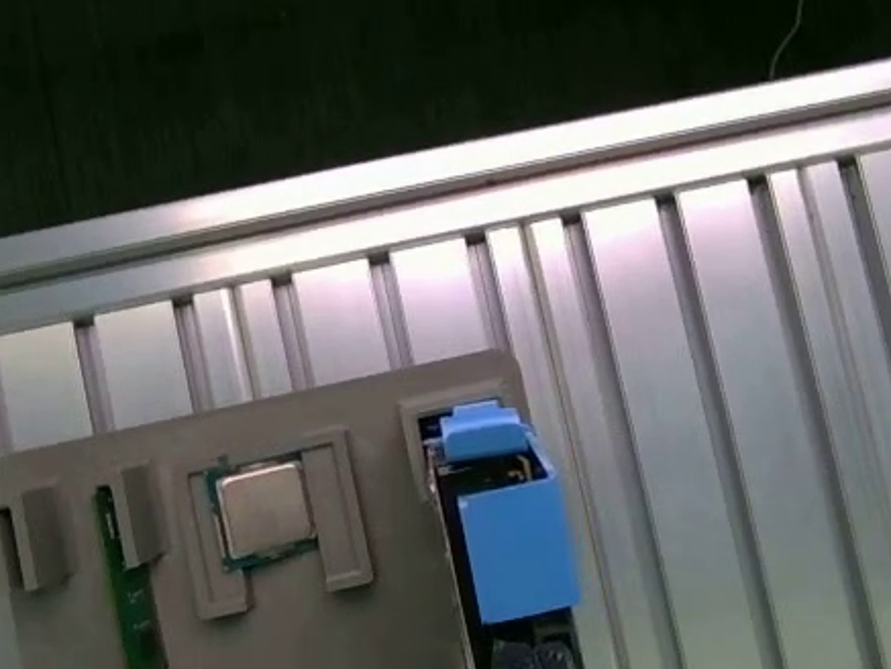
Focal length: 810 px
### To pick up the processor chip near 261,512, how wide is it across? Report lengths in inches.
1.2 inches.

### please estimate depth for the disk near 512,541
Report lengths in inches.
6.3 inches.

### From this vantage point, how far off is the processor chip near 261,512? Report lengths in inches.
11.6 inches.

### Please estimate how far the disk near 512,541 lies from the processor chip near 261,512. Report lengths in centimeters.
16.1 centimeters.

